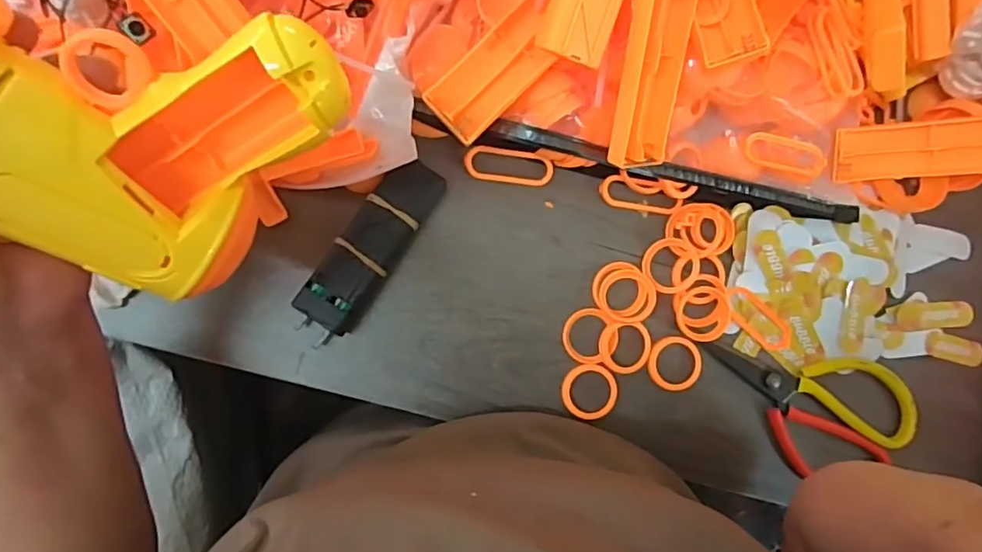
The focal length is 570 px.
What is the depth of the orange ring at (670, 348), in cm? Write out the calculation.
Edges: (674, 334), (674, 392)
Real size ≈ 3.7 cm
Size in the image = 392 − 334 = 58 px
Depth = focal length × real size ÷ size in the image = 570 × 3.7 ÷ 58 = 36.4 cm
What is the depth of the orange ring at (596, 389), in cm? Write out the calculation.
Edges: (590, 361), (590, 421)
Real size ≈ 3.8 cm
Size in the image = 421 − 361 = 60 px
Depth = focal length × real size ÷ size in the image = 570 × 3.8 ÷ 60 = 36.1 cm
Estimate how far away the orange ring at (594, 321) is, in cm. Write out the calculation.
Edges: (561, 336), (617, 336)
Real size ≈ 3.5 cm
Size in the image = 617 − 561 = 56 px
Depth = focal length × real size ÷ size in the image = 570 × 3.5 ÷ 56 = 35.6 cm
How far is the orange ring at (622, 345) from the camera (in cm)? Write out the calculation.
Edges: (599, 343), (652, 343)
Real size ≈ 3.4 cm
Size in the image = 652 − 599 = 53 px
Depth = focal length × real size ÷ size in the image = 570 × 3.4 ÷ 53 = 36.6 cm
